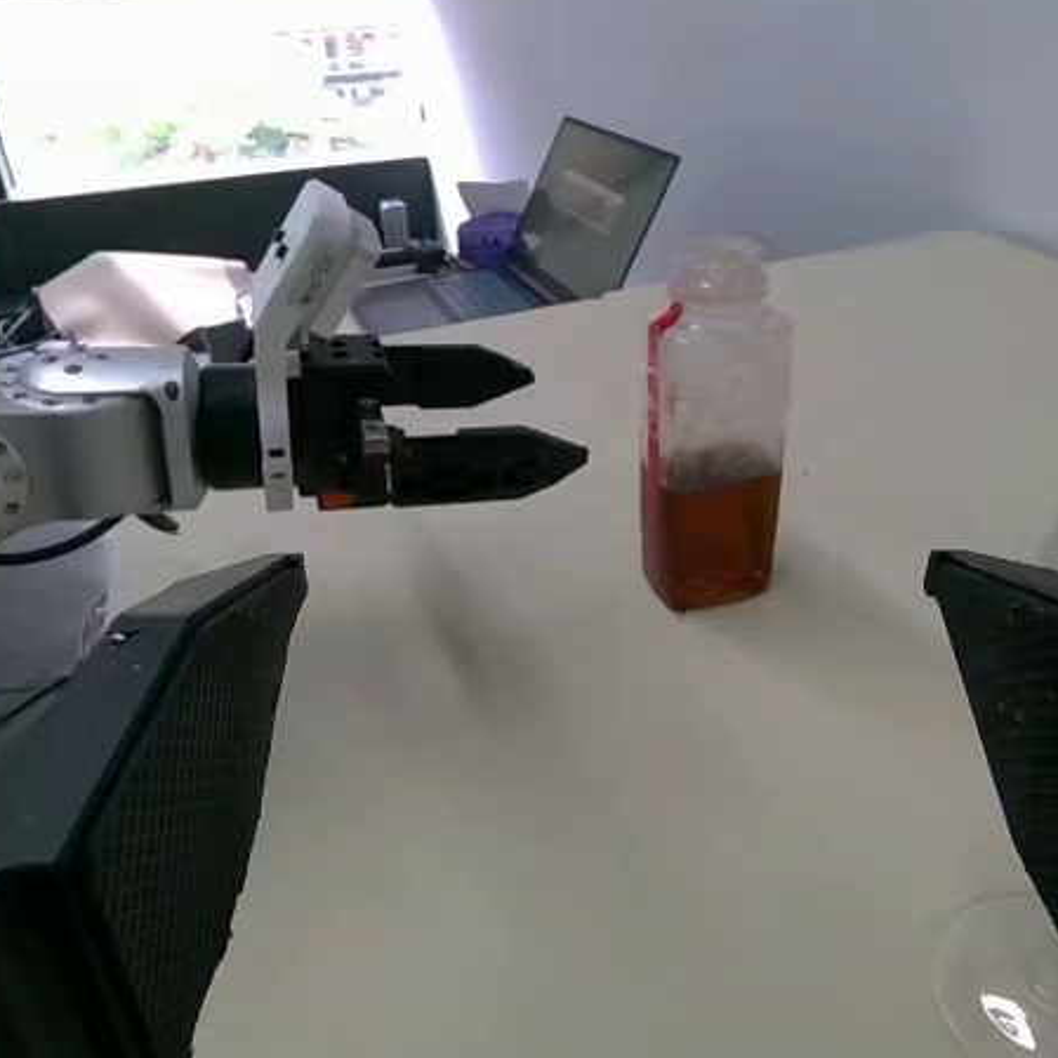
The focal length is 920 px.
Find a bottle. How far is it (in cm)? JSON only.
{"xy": [719, 342], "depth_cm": 35.0}
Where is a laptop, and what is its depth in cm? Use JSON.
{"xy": [594, 201], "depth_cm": 107.3}
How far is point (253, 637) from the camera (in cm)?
8.5
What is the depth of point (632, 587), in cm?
42.7
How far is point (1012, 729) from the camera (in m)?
0.086
